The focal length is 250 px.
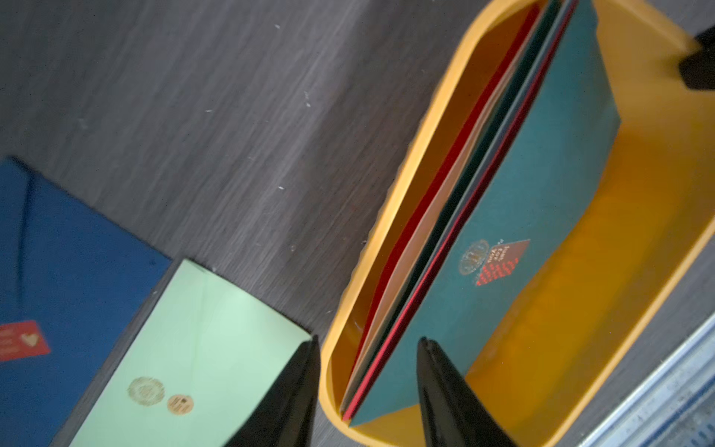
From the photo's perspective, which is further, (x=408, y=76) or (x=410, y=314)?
(x=408, y=76)

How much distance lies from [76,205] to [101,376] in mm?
125

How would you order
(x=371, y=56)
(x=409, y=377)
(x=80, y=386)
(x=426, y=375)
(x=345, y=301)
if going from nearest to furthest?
1. (x=426, y=375)
2. (x=345, y=301)
3. (x=409, y=377)
4. (x=371, y=56)
5. (x=80, y=386)

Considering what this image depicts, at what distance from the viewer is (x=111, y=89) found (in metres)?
0.151

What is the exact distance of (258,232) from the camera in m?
0.178

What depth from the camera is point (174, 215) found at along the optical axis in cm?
17.0

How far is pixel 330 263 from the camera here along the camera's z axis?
0.189 m

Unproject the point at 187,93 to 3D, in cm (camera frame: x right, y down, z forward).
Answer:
(-10.9, -7.1, 15.5)

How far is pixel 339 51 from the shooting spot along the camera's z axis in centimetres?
15.7

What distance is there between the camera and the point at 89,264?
17.2 centimetres

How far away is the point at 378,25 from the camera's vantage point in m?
0.156

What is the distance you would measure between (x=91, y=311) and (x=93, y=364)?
42 mm

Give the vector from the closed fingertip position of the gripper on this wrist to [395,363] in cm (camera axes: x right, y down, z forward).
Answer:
(1.7, 2.0, 3.2)

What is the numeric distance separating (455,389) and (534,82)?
111 mm

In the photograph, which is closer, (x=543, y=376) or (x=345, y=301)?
(x=345, y=301)

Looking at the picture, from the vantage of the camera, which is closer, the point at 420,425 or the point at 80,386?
the point at 420,425

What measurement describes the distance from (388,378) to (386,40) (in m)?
0.185

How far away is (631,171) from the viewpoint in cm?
15.4

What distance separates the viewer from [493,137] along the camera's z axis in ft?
0.338

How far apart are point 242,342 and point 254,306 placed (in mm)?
31

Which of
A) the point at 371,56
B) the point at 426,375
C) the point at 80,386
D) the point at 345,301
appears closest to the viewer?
the point at 426,375

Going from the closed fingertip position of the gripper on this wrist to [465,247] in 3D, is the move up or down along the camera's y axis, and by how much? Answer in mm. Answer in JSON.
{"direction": "up", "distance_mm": 37}

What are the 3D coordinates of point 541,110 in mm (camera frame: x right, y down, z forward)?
(79, -44, 110)

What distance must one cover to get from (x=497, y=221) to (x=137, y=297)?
241mm

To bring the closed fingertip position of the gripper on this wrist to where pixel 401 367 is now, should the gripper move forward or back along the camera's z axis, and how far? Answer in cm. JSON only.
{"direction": "forward", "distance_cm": 3.6}

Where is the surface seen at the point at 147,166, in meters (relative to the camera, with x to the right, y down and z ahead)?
(-0.140, -0.030, 0.162)

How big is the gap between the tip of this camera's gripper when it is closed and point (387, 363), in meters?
0.036
